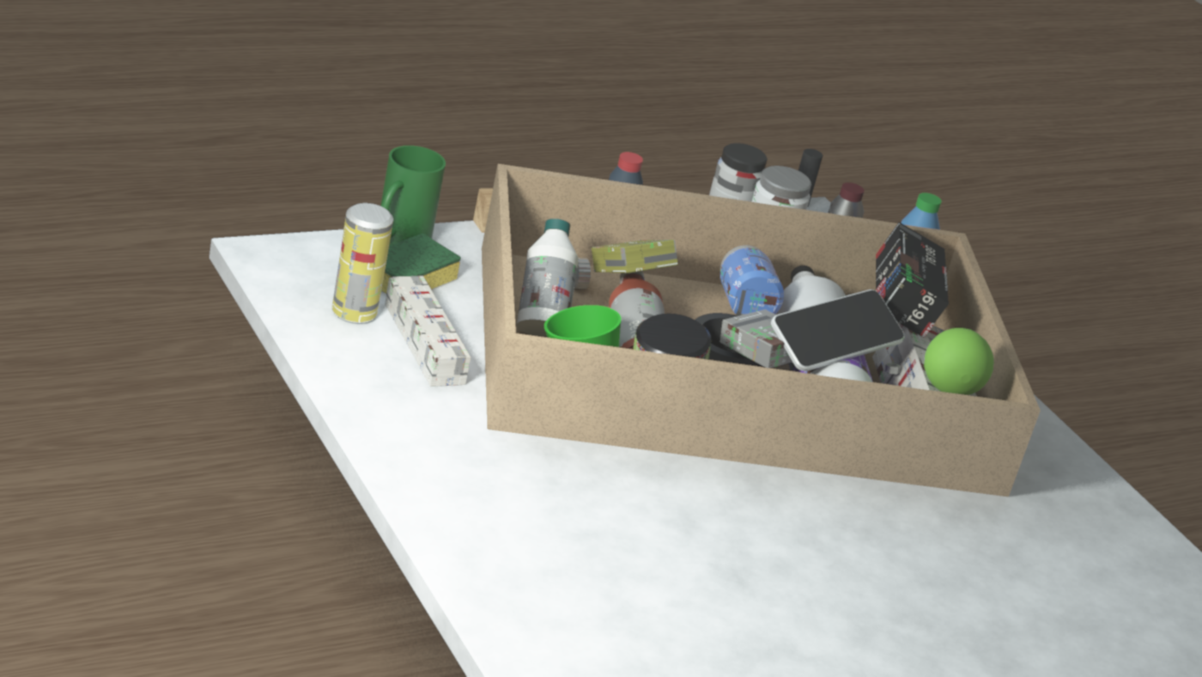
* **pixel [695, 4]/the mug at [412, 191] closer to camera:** the mug at [412, 191]
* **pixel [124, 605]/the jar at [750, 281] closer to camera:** the jar at [750, 281]
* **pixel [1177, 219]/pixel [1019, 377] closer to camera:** pixel [1019, 377]
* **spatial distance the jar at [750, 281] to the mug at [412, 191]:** 0.42 m
